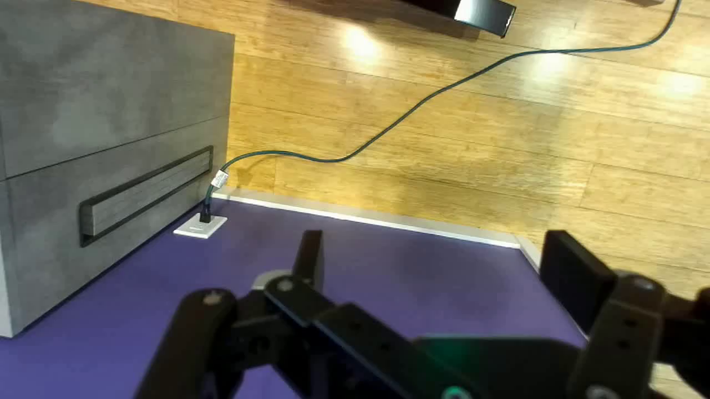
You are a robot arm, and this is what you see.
Prompt: Is the floor located at <455, 149> more distant from the camera than 130 cm? Yes or no?
Response: no

Prompt: I'm wondering how far pixel <670, 98> is from the floor located at <455, 149>. Tell me briefly.
Response: Approximately 46 cm.

Prompt: Could you tell me how far apart pixel <172, 187> and pixel <685, 284> really are? Tell me briefly.
Response: Around 121 cm.

Prompt: How far would I have to move to get from pixel <552, 183> to pixel <99, 30> in a straight line? Tell me briefly.
Response: Around 90 cm, point to point.

Prompt: whether pixel <552, 183> is farther from the viewer than pixel <172, 187>
Yes or no?
Response: yes

Prompt: pixel <670, 98> or pixel <645, 267> nearer to camera
Tell me briefly.
Response: That's pixel <670, 98>.

Prompt: What's the camera depth reading for pixel <685, 284>? Tell me briefly.
Response: It's about 101 cm away.

